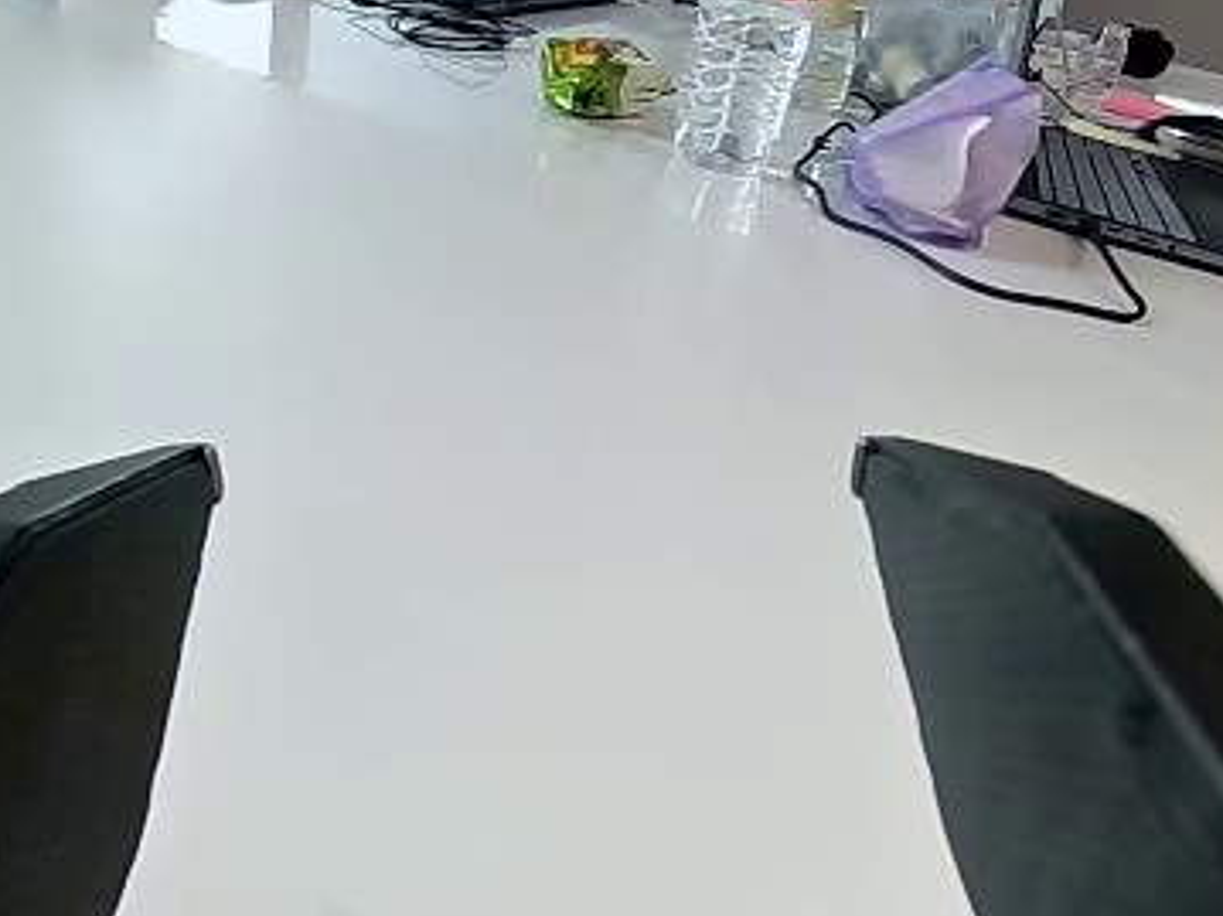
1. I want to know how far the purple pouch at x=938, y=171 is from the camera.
57.8 centimetres
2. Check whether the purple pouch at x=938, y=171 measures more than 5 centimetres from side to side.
Yep
